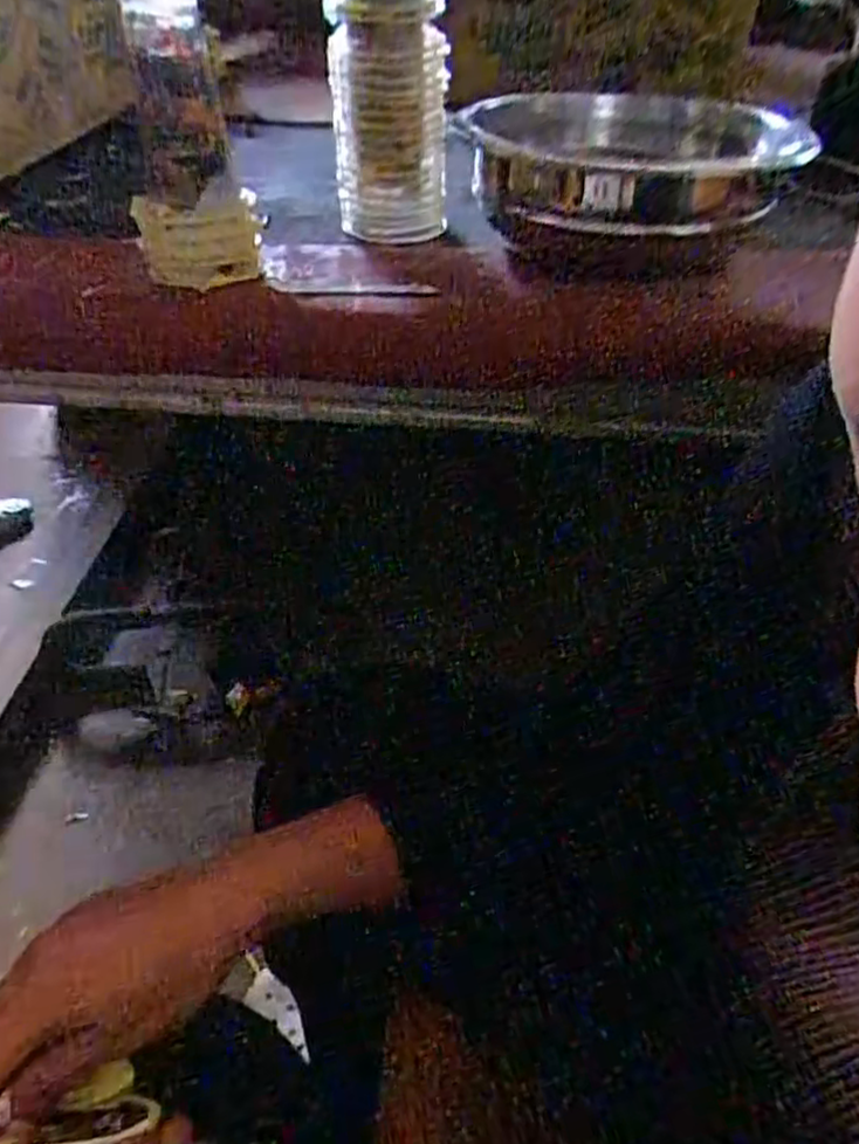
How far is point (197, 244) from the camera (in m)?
0.468
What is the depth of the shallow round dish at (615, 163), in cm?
52.1
